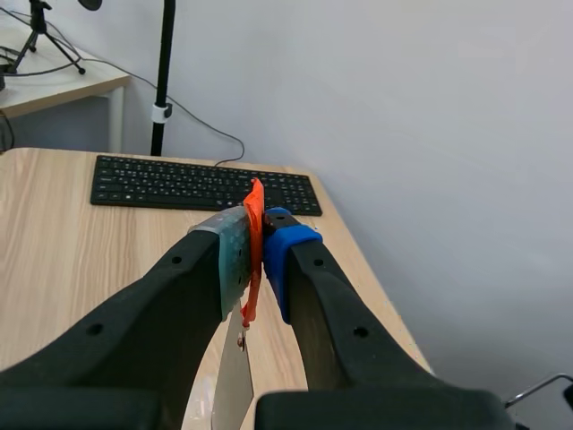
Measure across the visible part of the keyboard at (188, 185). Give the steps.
Actual span ≈ 40.5 cm
Endpoints: (93, 180), (315, 193)
Apparent span = √((315 − 93)² + (193 − 180)²) = 222 px
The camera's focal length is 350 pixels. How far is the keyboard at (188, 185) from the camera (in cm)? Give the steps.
Depth = focal length × actual span ÷ apparent span = 350 × 40.5 ÷ 222 = 63.9 cm
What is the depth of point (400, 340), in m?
0.540
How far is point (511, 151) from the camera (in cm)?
64.0
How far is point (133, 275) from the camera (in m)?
0.479
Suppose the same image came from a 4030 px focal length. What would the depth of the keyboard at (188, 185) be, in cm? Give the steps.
Depth = focal length × actual span ÷ apparent span = 4030 × 40.5 ÷ 222 = 735.2 cm
